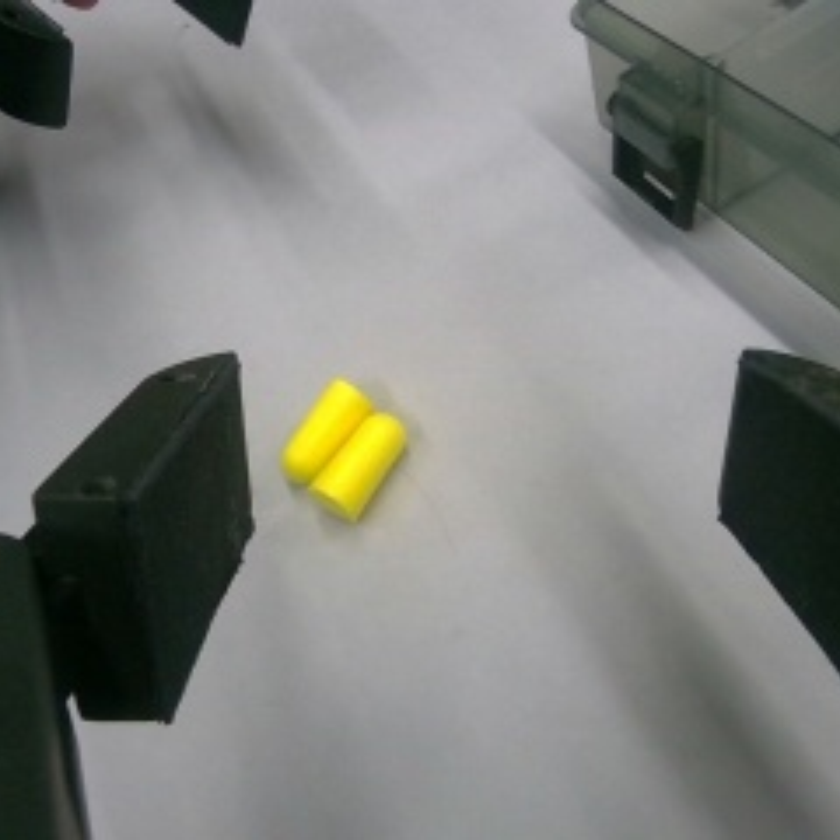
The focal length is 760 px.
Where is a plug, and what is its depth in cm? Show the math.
Location: (344, 453)
Opposite edges: (314, 491), (375, 410)
Span in the image = sqrt((375 - 314)^2 + (491 - 410)^2) = 101 px
Real span: about 2.3 cm
Depth = focal length * real span / span in the image = 760 * 2.3 / 101 = 17.3 cm
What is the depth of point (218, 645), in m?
0.161
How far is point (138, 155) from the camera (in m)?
0.273
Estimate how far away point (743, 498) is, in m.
0.094
